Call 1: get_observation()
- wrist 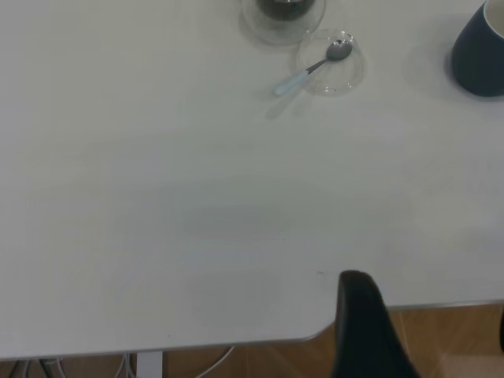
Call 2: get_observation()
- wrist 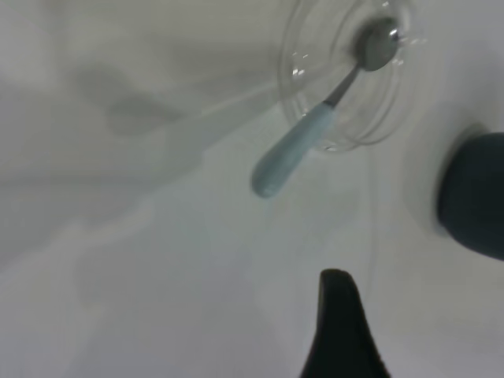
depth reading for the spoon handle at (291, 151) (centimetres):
18.9
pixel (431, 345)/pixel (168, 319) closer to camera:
pixel (168, 319)
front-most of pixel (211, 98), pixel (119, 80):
pixel (119, 80)
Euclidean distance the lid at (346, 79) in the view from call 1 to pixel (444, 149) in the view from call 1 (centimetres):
13.9
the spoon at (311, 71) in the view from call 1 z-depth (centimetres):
58.1
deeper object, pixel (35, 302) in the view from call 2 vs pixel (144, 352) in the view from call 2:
pixel (144, 352) in the view from call 2
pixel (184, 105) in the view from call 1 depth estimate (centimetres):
55.6
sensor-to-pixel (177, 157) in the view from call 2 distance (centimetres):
21.4
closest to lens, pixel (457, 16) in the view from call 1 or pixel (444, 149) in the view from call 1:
pixel (444, 149) in the view from call 1
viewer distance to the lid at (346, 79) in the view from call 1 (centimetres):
57.8
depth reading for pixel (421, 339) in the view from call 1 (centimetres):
144.5
